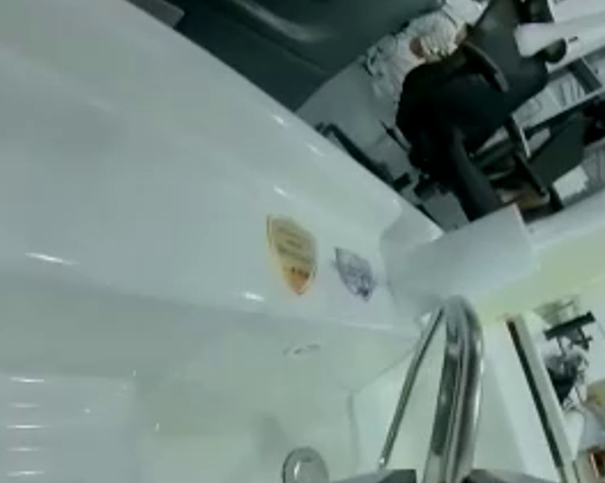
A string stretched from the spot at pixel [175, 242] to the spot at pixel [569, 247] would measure 25.6 cm.
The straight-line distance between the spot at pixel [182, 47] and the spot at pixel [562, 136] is 160.7 cm.
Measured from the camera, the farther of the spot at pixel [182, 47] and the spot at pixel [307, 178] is the spot at pixel [307, 178].
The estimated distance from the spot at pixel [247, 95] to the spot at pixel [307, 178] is 6.1 cm.
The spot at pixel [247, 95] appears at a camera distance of 18.4 cm.
